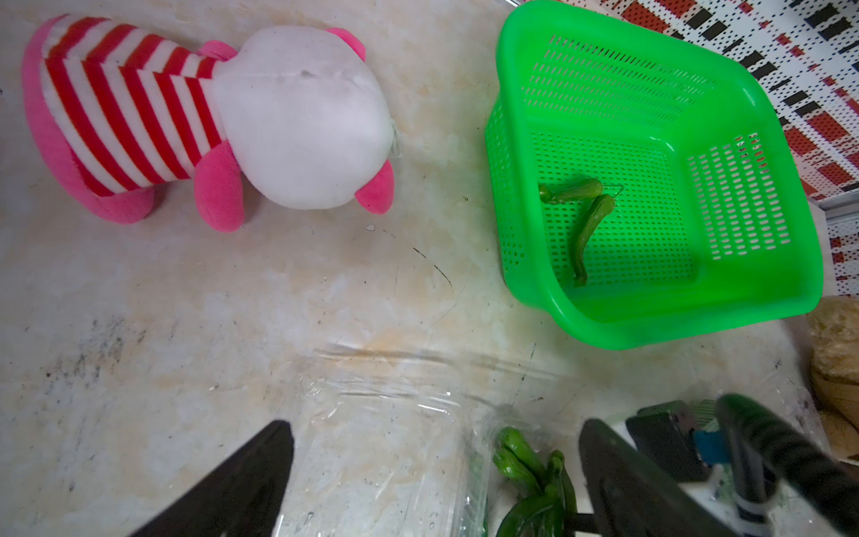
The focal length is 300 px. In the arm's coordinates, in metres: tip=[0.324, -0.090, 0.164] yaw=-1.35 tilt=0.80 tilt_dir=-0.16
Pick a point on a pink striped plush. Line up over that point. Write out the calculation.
Pink striped plush: at (186, 116)
Where the gripper would land: (364, 385)
Error right in the image ~ -0.116 m
Error up in the image ~ 0.144 m
Image right, in the arm's axes = (cos(yaw), sin(yaw)) = (cos(-1.35), sin(-1.35)) = (0.219, -0.976)
Image up, in the arm's axes = (-sin(yaw), cos(yaw)) = (0.976, 0.219)
Move = error right * image right + error up * image up = -0.116 * (0.219, -0.976) + 0.144 * (0.976, 0.219) = (0.115, 0.145) m
Target = tip + move = (0.324, -0.090) + (0.115, 0.145) = (0.439, 0.055) m
Length of the move = sqrt(0.115**2 + 0.145**2) = 0.185 m
Lined up before moving (within 0.02 m)? 0.185 >= 0.02, so no
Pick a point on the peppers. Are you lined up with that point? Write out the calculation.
Peppers: at (525, 465)
Where the gripper would land: (364, 385)
Error right in the image ~ 0.127 m
Error up in the image ~ -0.059 m
Image right, in the arm's axes = (cos(yaw), sin(yaw)) = (cos(-1.35), sin(-1.35)) = (0.219, -0.976)
Image up, in the arm's axes = (-sin(yaw), cos(yaw)) = (0.976, 0.219)
Move = error right * image right + error up * image up = 0.127 * (0.219, -0.976) + (-0.059) * (0.976, 0.219) = (-0.030, -0.137) m
Target = tip + move = (0.324, -0.090) + (-0.030, -0.137) = (0.294, -0.227) m
Length of the move = sqrt((-0.030)**2 + (-0.137)**2) = 0.140 m
Lined up (within 0.02 m)? 0.140 >= 0.02, so no
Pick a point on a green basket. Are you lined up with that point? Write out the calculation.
Green basket: at (651, 332)
Where the gripper would land: (364, 385)
Error right in the image ~ 0.185 m
Error up in the image ~ 0.035 m
Image right, in the arm's axes = (cos(yaw), sin(yaw)) = (cos(-1.35), sin(-1.35)) = (0.219, -0.976)
Image up, in the arm's axes = (-sin(yaw), cos(yaw)) = (0.976, 0.219)
Move = error right * image right + error up * image up = 0.185 * (0.219, -0.976) + 0.035 * (0.976, 0.219) = (0.075, -0.173) m
Target = tip + move = (0.324, -0.090) + (0.075, -0.173) = (0.399, -0.263) m
Length of the move = sqrt(0.075**2 + (-0.173)**2) = 0.189 m
Lined up (within 0.02 m)? 0.189 >= 0.02, so no
